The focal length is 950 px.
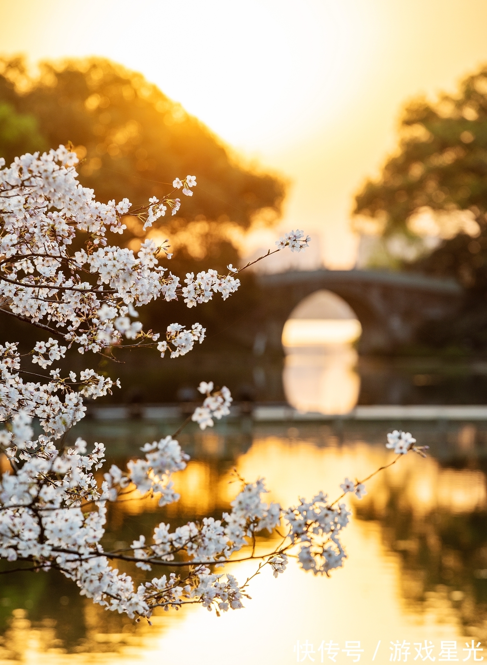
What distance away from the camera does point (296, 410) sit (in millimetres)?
23641

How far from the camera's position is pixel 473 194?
53469mm

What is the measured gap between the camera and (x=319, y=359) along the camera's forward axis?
61.4m

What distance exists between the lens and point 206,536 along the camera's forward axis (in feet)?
13.8

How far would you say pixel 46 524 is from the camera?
3857 mm

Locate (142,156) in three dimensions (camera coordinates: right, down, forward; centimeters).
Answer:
(-455, -798, 4278)

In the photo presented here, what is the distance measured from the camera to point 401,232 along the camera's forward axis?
59188 mm

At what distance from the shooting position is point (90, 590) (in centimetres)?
406

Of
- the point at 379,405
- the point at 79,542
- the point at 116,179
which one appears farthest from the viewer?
the point at 116,179

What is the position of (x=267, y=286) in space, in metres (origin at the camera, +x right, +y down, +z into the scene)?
(1.51, -2.84, 58.84)

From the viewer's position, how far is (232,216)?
4888 cm

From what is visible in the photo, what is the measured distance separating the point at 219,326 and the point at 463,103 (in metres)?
20.1

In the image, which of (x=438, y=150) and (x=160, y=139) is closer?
(x=160, y=139)

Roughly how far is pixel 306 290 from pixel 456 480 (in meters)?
43.4

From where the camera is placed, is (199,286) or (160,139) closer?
(199,286)

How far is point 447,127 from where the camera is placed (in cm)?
5434

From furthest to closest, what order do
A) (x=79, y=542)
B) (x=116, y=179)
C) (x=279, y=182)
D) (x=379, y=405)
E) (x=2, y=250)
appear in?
(x=279, y=182)
(x=116, y=179)
(x=379, y=405)
(x=2, y=250)
(x=79, y=542)

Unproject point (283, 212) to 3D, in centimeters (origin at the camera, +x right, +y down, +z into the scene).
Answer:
(224, -679, 5338)

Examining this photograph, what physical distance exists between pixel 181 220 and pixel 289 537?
39.0 meters

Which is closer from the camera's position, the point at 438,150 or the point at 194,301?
the point at 194,301

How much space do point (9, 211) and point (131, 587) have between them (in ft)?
6.22

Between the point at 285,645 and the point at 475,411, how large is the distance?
17.2 m

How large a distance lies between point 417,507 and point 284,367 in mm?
37247
